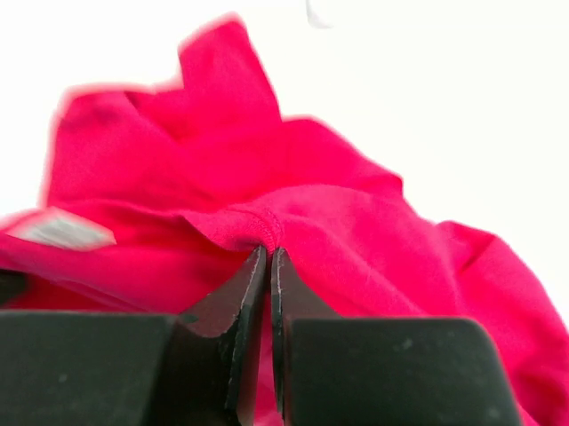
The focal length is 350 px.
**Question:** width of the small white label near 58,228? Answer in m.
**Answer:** 0.016 m

